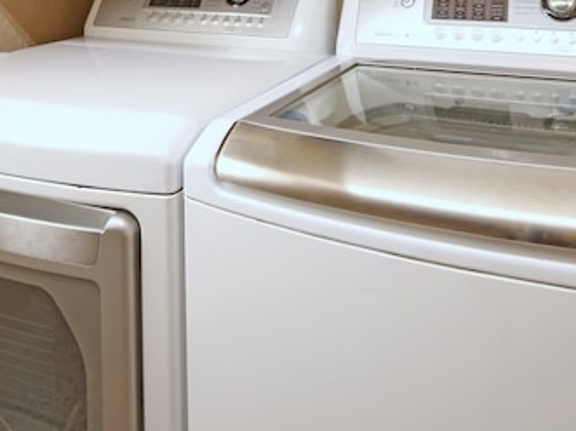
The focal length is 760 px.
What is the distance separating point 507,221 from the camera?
672 millimetres

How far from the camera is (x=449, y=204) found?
70cm

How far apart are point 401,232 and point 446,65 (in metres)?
0.57

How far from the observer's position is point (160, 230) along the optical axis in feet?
2.83

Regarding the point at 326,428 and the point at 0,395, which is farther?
the point at 0,395

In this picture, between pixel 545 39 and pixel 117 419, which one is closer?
pixel 117 419

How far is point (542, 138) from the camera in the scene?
86 cm

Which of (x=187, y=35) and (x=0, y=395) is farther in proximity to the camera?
(x=187, y=35)

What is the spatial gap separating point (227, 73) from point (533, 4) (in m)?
0.51

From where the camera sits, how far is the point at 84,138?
2.92ft

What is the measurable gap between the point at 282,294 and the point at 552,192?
29 centimetres

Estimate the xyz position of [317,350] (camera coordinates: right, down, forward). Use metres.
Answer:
(0.03, 0.14, 0.79)

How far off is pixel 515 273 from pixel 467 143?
0.62ft

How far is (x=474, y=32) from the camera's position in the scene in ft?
3.99

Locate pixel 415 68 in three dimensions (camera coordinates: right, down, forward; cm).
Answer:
(21, -24, 122)

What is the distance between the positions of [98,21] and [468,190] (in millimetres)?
1075

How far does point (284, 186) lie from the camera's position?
78 centimetres

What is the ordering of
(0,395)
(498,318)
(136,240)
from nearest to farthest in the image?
(498,318), (136,240), (0,395)

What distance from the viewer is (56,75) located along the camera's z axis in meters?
1.15

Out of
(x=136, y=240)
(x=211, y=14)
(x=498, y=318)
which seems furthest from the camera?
(x=211, y=14)

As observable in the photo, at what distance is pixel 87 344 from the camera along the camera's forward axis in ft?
3.11

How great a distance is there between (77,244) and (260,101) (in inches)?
11.5

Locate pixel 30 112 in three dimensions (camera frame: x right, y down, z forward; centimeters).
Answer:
(-32, -13, 96)
